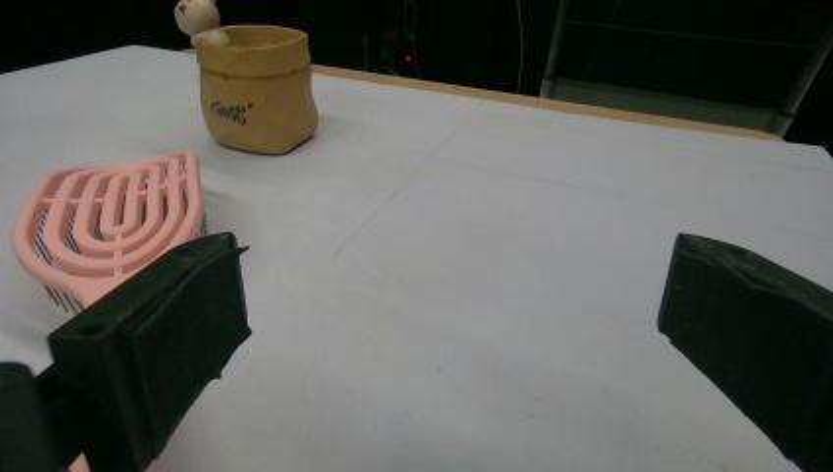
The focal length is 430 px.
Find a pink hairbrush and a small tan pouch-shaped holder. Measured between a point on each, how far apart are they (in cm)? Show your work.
Pink hairbrush: at (109, 215), depth ~ 18.9 cm
Small tan pouch-shaped holder: at (256, 73), depth ~ 28.1 cm
Gap in the image plane ~ 10.3 cm
Depth gap = 28.1 - 18.9 = 9.2 cm
Straight-line distance = sqrt(gap in the image plane**2 + depth gap**2) = sqrt(10.3**2 + 9.2**2) = 13.8 cm
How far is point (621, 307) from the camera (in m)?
0.193
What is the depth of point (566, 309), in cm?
19.2
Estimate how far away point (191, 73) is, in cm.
49.0
